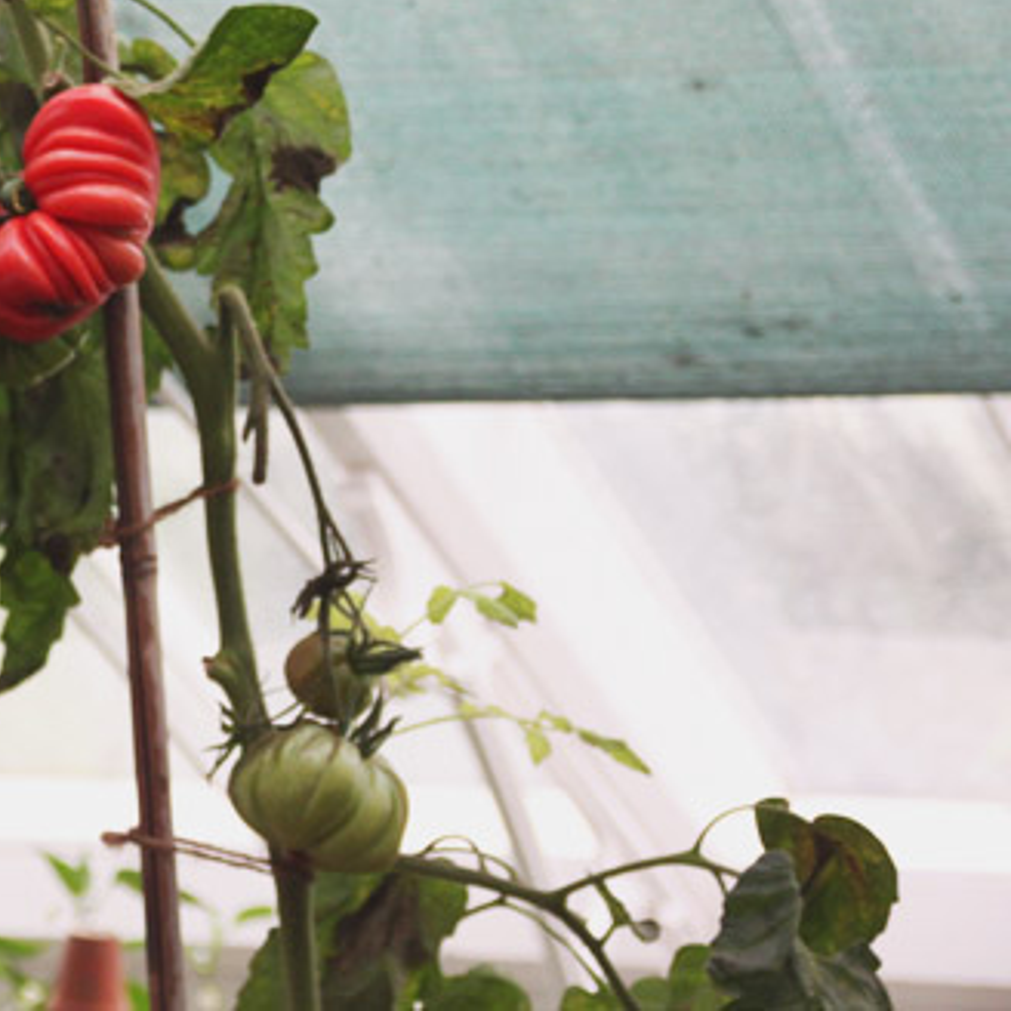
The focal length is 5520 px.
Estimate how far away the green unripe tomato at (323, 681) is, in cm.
215.9
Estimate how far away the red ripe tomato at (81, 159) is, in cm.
212.5
